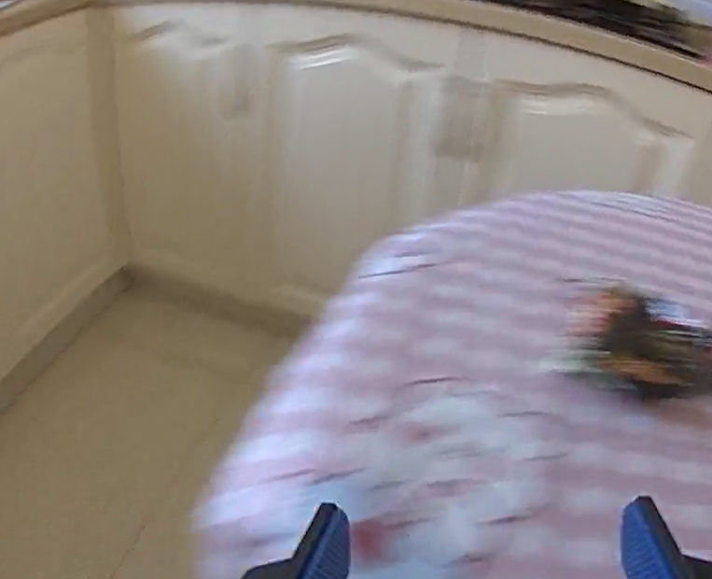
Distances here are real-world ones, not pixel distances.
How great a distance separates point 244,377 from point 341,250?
0.362 meters

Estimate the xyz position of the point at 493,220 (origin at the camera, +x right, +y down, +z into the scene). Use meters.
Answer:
(0.093, -0.048, 0.386)

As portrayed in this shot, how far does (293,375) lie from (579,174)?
0.769 meters

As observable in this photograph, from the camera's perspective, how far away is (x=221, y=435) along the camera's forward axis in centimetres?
112.8

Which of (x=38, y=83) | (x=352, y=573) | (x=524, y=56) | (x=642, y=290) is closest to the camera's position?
(x=352, y=573)

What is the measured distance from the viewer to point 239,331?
1390 mm

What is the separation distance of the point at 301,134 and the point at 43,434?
82.1cm

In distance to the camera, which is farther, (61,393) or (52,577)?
(61,393)

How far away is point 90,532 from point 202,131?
805mm

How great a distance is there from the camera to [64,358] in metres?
1.287

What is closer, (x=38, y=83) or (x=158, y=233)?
(x=38, y=83)

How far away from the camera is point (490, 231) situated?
37.5 centimetres

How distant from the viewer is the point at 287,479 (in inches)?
8.39

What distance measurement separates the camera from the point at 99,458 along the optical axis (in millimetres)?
1059

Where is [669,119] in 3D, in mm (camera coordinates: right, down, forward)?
(468, -282, 772)

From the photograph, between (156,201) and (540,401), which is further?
(156,201)

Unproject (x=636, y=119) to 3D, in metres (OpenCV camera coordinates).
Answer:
(0.422, -0.281, 0.797)

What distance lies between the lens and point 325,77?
97.9 cm

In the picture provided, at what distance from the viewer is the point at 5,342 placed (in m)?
1.106

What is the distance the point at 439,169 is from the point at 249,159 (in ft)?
1.296

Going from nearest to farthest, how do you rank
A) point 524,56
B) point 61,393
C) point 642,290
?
point 642,290
point 524,56
point 61,393

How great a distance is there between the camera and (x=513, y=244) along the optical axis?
0.362 meters

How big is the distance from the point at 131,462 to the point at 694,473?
1074 millimetres
